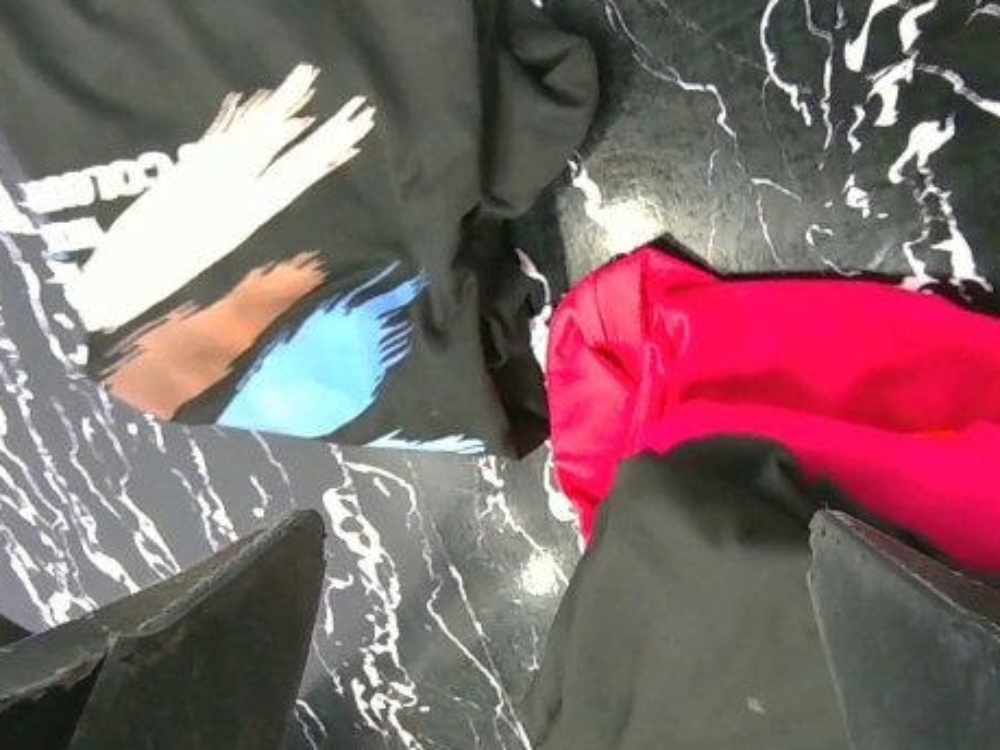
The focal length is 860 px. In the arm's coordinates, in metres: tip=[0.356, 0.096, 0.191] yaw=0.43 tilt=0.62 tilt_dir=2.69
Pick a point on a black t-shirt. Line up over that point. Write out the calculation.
Black t-shirt: at (279, 131)
Going straight down, the gripper lands at: (767, 295)
Error right in the image ≈ -0.175 m
Error up in the image ≈ 0.050 m
Image right, in the arm's axes = (cos(yaw), sin(yaw)) = (cos(0.43), sin(0.43)) = (0.909, 0.417)
Image up, in the arm's axes = (-sin(yaw), cos(yaw)) = (-0.417, 0.909)
Move = error right · image right + error up · image up = -0.175 · (0.909, 0.417) + 0.050 · (-0.417, 0.909) = (-0.180, -0.028) m
New position = tip + move = (0.356, 0.096) + (-0.180, -0.028) = (0.176, 0.068) m
Length of the move = √((-0.180)² + (-0.028)²) = 0.182 m
Lined up already (within 0.02 m)? 0.182 ≥ 0.02, so no
